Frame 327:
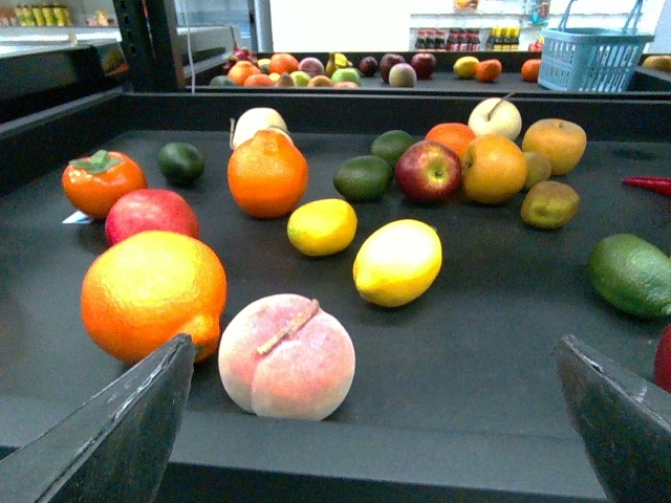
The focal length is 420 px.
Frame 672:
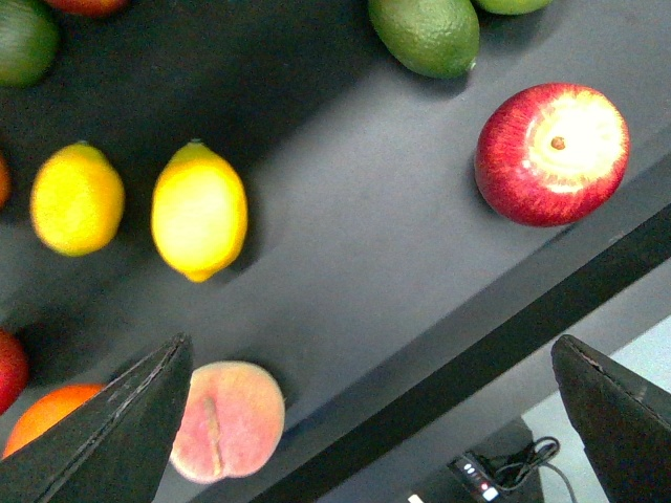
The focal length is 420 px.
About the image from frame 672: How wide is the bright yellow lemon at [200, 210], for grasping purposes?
Around 7.4 cm across.
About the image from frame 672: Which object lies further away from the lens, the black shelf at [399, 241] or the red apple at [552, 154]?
The black shelf is farther.
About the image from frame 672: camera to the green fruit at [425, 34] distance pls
Maybe 26.6 cm.
